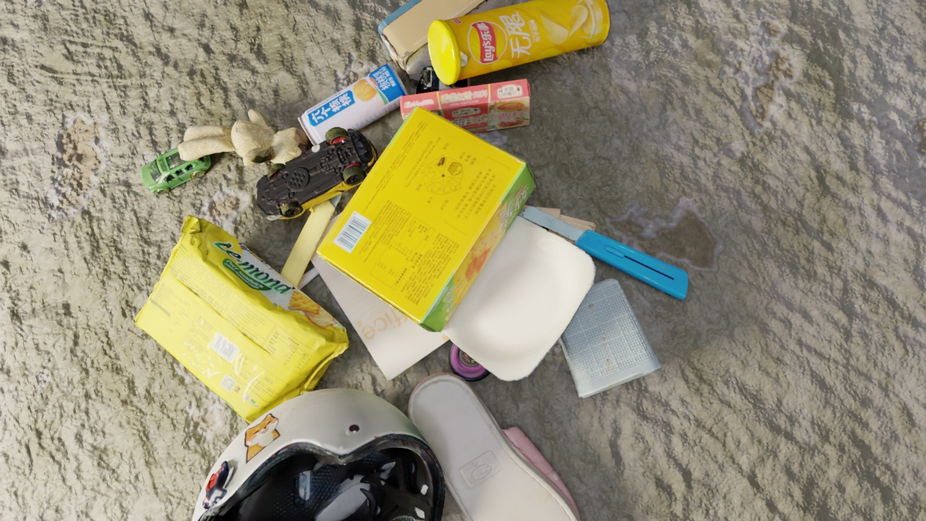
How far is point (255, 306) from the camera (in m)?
0.74
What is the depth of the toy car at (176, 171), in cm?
85.2
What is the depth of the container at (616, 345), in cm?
75.3
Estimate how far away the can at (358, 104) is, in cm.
83.3
